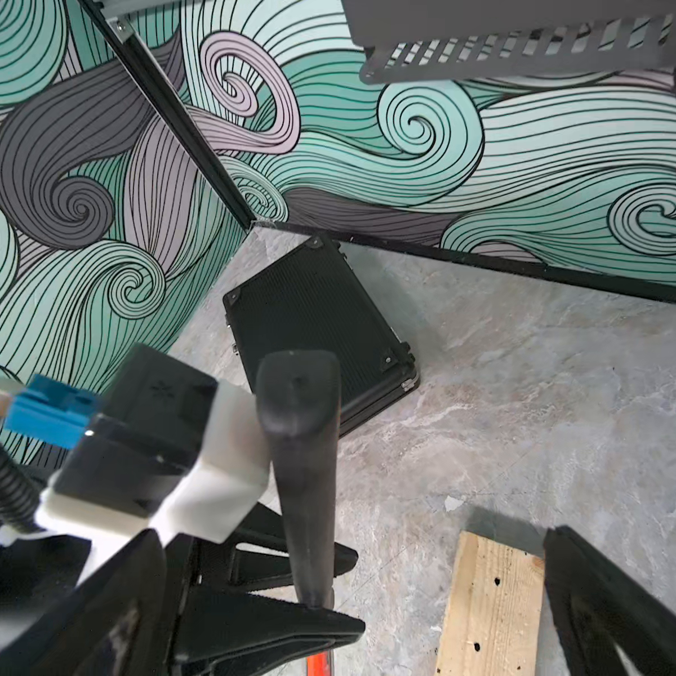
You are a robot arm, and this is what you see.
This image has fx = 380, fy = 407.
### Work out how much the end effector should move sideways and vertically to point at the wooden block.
0.135 m right and 0.263 m down

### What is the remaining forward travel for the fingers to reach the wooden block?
Approximately 0.150 m

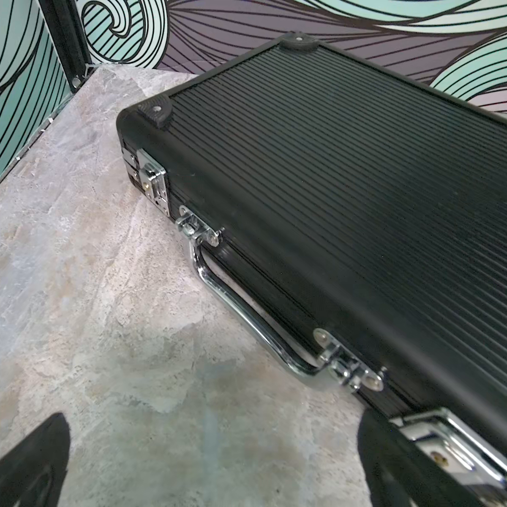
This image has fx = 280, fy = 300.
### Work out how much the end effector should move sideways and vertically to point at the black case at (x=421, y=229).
0.110 m right and 0.034 m up

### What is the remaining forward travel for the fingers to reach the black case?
Approximately 0.077 m

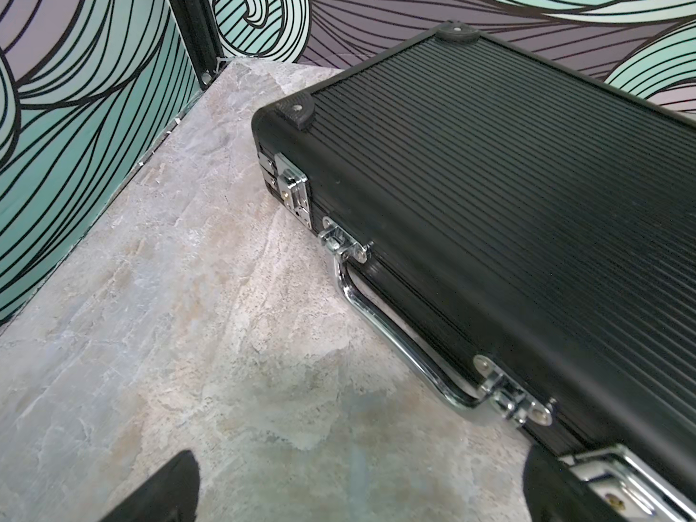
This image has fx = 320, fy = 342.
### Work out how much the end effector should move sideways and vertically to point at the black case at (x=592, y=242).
0.109 m right and 0.034 m up

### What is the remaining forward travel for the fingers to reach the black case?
Approximately 0.078 m

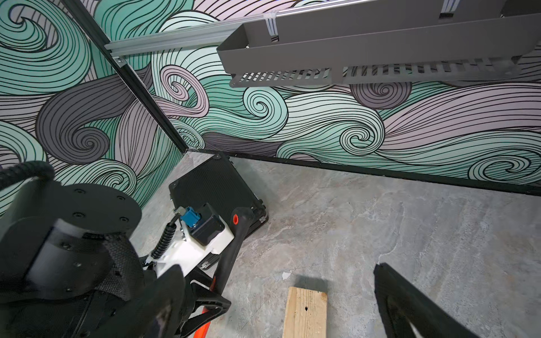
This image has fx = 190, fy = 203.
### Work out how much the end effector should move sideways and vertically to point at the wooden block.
0.053 m right and 0.307 m down

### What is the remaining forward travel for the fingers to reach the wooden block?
Approximately 0.132 m

